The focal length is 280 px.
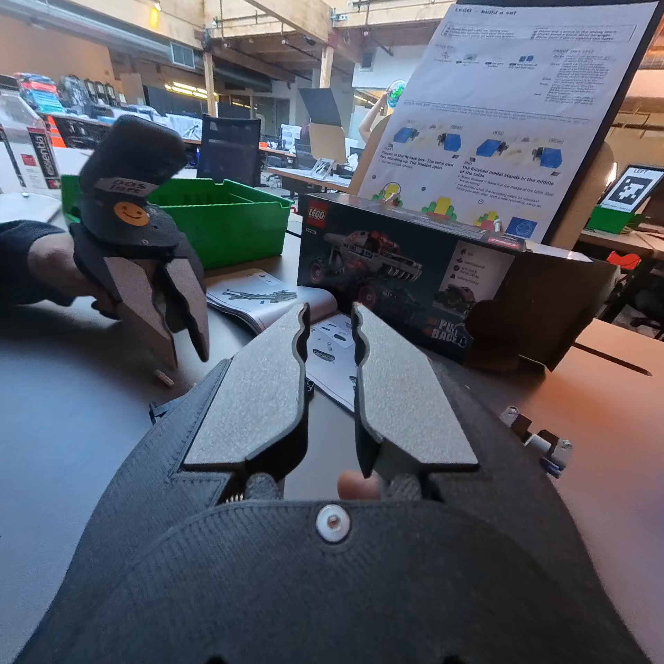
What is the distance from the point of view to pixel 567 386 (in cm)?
33.6

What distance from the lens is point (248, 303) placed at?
35.0 cm

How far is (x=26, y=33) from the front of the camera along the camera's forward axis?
15.143ft

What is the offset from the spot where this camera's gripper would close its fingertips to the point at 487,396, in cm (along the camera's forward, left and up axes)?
(14.6, -16.7, -8.3)

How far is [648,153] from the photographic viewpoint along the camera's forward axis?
446.6 cm

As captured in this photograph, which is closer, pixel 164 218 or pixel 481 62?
pixel 164 218

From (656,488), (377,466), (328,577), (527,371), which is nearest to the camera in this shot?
(328,577)

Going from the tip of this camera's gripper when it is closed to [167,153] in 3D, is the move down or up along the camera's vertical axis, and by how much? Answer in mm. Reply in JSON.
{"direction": "up", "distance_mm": 119}

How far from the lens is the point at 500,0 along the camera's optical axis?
45.2 cm

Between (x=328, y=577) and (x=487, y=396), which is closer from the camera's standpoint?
(x=328, y=577)

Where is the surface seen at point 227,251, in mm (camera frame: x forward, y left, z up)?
(467, 175, 134)

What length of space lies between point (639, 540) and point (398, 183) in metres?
0.47

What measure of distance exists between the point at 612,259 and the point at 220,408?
2.25 metres

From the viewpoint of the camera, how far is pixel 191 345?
298 mm

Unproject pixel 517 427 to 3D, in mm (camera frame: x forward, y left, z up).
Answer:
(181, -120, -62)

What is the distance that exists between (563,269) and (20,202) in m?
0.91

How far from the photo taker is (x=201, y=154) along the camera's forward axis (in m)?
1.67

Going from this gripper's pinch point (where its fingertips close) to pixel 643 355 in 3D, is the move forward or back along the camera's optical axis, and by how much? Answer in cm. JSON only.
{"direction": "forward", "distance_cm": 28.1}

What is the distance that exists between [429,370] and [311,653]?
71 mm

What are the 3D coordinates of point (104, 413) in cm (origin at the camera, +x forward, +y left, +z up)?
(21.7, 17.7, -6.3)

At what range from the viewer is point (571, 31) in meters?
0.40

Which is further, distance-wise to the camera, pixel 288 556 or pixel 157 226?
pixel 157 226

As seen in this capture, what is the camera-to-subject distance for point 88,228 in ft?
0.71

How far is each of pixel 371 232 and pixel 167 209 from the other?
264mm

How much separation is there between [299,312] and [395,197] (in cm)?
40.5

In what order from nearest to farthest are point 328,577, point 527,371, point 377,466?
1. point 328,577
2. point 377,466
3. point 527,371

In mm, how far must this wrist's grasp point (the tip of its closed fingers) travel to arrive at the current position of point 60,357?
274
